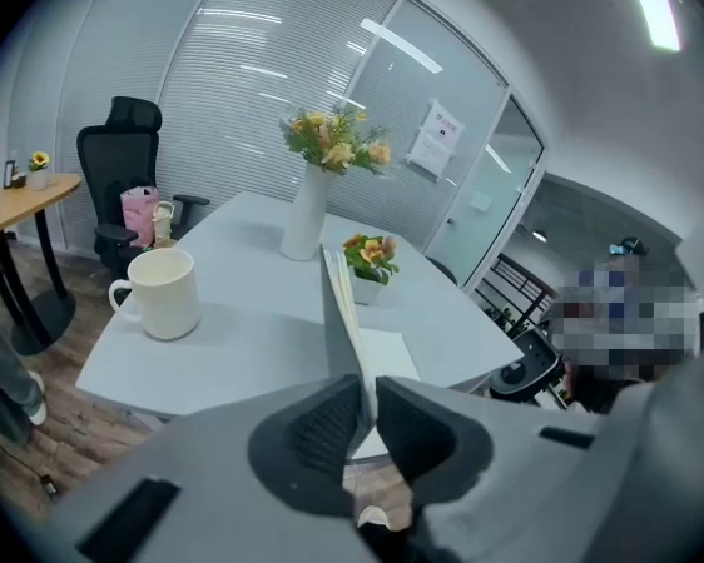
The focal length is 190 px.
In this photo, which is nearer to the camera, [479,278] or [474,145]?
[474,145]

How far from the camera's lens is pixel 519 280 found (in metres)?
1.897

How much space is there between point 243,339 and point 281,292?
0.429 ft

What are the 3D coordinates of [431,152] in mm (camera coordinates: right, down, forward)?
(554, -936, 1125)

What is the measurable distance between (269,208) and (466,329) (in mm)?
874

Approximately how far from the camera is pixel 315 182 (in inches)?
15.39

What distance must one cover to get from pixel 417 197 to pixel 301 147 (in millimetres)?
1195

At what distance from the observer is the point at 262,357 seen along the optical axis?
0.234 m

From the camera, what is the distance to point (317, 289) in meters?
0.407

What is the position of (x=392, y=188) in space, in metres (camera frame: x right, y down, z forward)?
(0.280, -0.663, 1.233)

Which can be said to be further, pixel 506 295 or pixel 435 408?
pixel 506 295

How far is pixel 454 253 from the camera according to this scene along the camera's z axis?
2308mm

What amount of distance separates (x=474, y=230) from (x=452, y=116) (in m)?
1.478

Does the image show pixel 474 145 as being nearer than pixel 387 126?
No

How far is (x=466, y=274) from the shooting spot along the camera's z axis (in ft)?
7.053

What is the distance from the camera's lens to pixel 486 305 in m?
2.325

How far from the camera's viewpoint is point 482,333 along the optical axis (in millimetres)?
497
